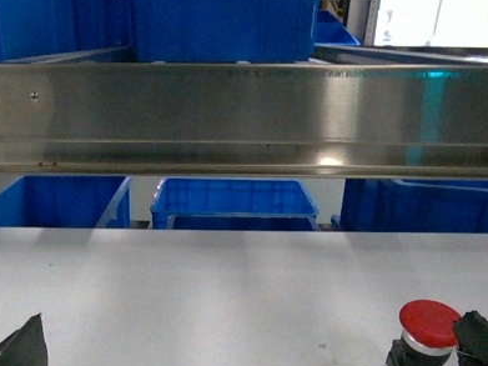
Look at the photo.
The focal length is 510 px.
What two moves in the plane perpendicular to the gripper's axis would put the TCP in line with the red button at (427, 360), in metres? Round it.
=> right 0.12 metres, then down 0.14 metres
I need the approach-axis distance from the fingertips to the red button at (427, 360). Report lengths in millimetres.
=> roughly 141 millimetres
